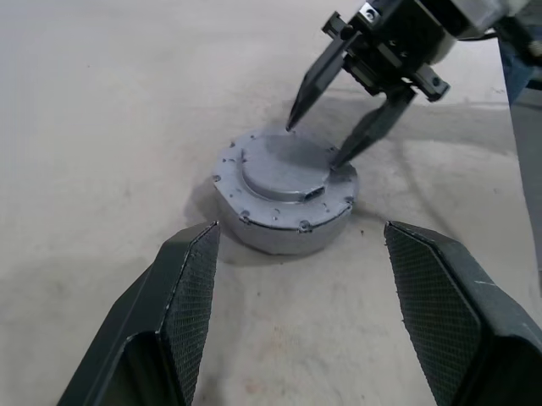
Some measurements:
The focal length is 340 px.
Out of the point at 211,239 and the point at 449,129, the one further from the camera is the point at 449,129.
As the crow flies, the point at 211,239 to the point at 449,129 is 28.4 centimetres.
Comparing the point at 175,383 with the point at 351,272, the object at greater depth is the point at 351,272.
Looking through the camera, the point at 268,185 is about 18.8 centimetres away.
